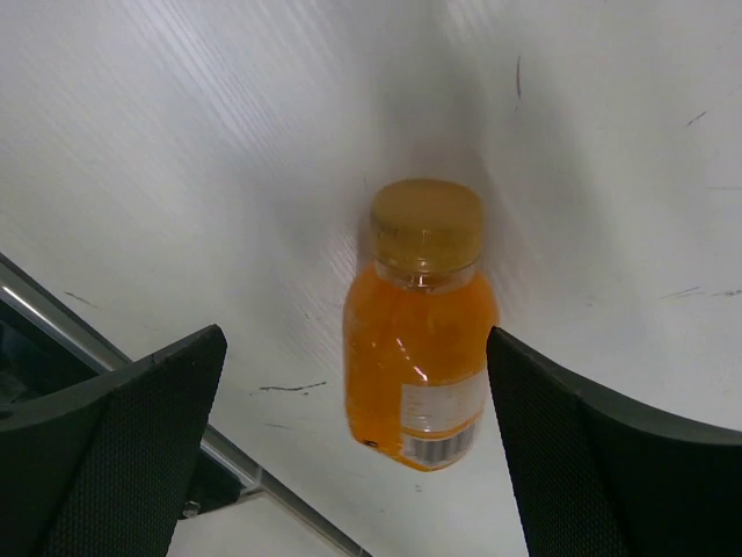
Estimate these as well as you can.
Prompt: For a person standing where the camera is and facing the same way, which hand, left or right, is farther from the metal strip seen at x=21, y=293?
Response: Right

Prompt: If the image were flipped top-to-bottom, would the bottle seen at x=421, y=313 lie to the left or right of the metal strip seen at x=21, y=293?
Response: Right

